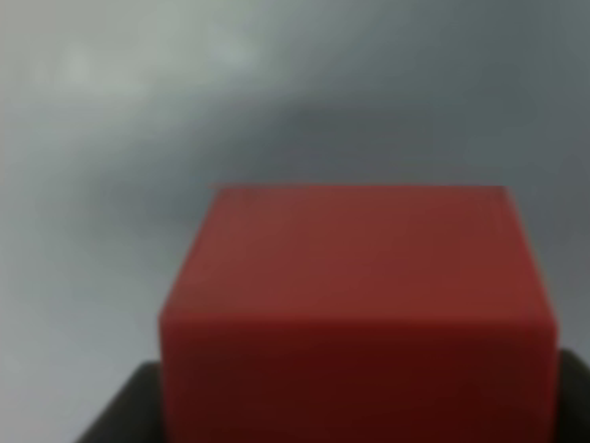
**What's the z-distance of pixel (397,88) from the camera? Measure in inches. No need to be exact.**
Its depth is about 7 in.

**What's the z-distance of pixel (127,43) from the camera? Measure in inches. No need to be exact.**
Its depth is about 7 in.

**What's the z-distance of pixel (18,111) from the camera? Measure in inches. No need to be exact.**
Its depth is about 7 in.

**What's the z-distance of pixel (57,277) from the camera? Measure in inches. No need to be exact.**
Its depth is about 7 in.

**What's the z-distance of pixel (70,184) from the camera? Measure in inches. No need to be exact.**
Its depth is about 7 in.

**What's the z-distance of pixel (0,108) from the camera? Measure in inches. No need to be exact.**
Its depth is about 7 in.

